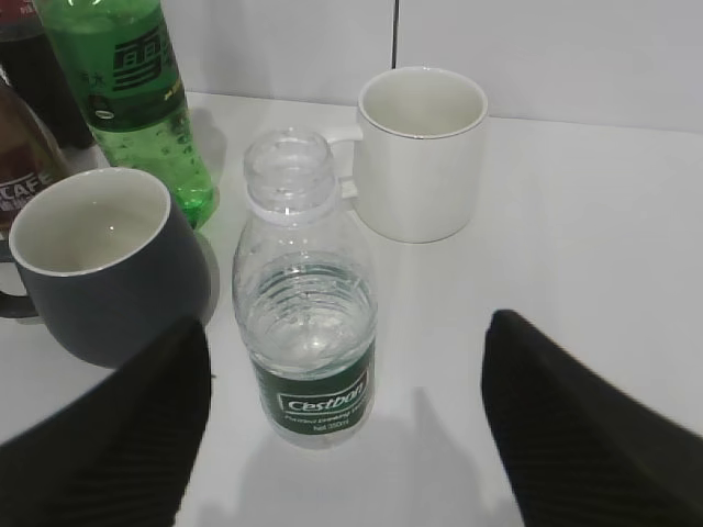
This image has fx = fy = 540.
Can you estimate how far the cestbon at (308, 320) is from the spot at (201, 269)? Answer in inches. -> Roughly 5.2 in.
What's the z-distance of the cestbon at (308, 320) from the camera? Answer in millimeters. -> Roughly 189 mm.
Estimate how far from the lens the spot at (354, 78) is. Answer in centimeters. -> Roughly 45.5 cm.
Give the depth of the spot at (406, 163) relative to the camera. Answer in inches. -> Roughly 12.3 in.
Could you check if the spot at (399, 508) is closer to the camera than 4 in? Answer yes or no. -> No.
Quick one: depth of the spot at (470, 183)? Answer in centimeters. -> Roughly 33.9 cm.
